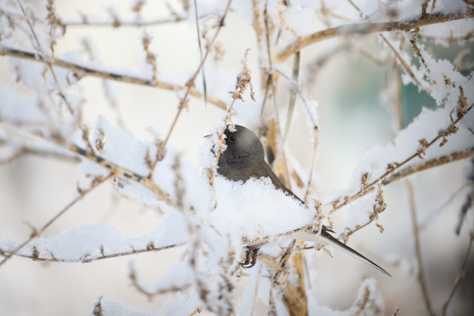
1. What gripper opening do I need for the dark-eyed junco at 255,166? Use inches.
2.2
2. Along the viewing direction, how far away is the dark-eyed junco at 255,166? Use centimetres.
25.2
